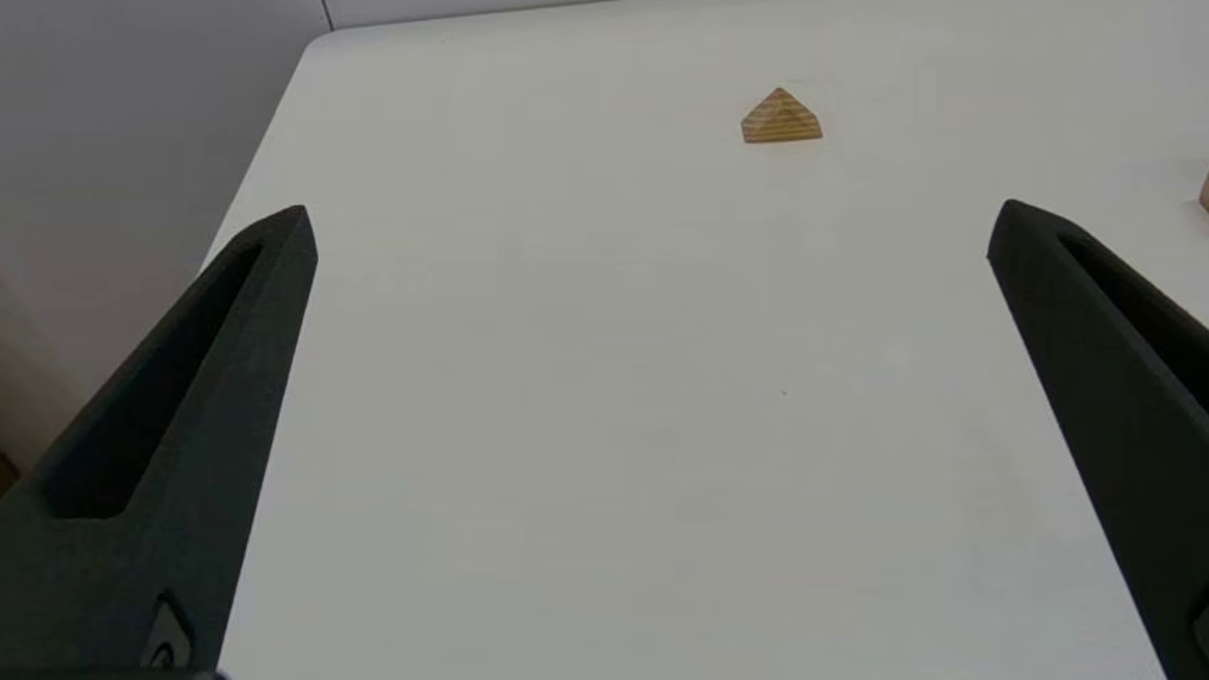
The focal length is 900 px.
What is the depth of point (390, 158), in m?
0.578
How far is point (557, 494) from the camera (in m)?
0.376
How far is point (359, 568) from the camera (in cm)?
35.8
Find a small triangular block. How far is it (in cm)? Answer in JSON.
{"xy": [782, 120], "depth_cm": 55.2}
